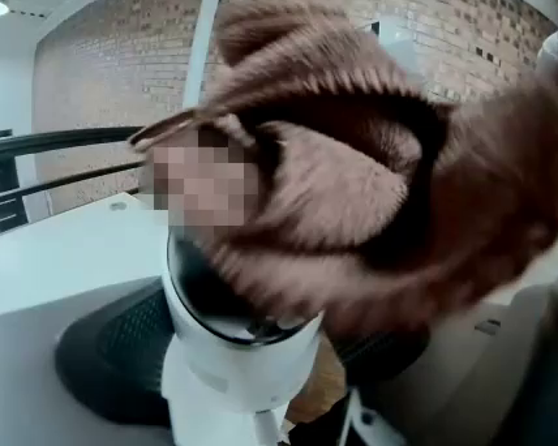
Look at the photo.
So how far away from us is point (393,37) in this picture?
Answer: I'd say 66.0 cm.
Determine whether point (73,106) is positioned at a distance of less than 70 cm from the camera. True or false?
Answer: False
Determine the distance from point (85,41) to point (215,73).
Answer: That's roughly 215.2 cm.
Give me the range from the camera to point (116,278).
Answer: Maybe 37.3 cm.
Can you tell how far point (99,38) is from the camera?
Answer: Depth: 94.5 cm.
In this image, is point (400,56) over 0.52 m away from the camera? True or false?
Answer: True
